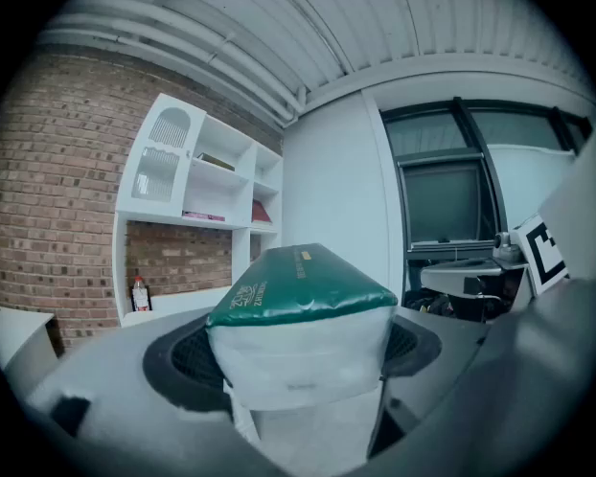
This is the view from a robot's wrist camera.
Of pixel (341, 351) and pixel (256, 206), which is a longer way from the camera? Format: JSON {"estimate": "pixel (256, 206)"}
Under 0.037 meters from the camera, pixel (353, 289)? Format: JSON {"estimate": false}
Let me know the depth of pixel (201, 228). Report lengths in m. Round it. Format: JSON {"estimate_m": 0.93}
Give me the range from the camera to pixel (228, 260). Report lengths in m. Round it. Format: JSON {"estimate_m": 1.09}
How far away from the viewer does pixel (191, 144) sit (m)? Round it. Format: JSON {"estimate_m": 0.57}
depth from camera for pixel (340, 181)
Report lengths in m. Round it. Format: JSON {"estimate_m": 1.19}
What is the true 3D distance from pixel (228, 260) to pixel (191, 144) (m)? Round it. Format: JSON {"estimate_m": 0.84}
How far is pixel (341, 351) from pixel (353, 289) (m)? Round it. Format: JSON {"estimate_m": 0.03}
